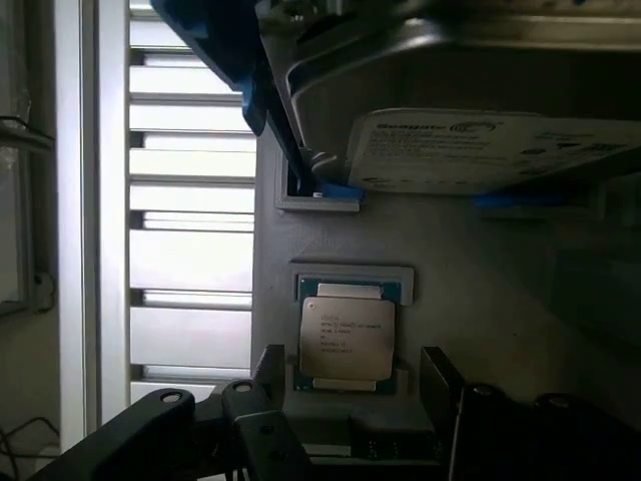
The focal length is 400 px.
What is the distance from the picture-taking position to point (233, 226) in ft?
0.648

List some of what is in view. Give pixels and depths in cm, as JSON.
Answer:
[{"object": "cpu", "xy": [347, 337], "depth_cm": 17.7}]

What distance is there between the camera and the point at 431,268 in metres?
0.187

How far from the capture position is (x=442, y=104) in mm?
63

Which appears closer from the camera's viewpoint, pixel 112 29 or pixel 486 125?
pixel 486 125

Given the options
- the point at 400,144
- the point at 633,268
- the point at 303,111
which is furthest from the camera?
the point at 633,268

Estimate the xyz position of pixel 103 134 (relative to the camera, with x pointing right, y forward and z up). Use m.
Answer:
(-0.109, 0.197, 0.056)

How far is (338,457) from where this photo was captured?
171 mm

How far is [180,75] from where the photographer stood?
0.193 m

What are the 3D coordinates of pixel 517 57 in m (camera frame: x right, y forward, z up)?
(0.023, 0.046, 0.022)

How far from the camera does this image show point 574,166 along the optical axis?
10.5cm

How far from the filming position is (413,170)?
121mm

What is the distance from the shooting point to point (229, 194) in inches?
7.72

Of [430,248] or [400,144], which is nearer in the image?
[400,144]

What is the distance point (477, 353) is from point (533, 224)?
0.218 feet

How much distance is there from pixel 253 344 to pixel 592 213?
15.5 centimetres

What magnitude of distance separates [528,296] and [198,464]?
16.0cm

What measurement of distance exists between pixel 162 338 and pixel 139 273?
36 millimetres
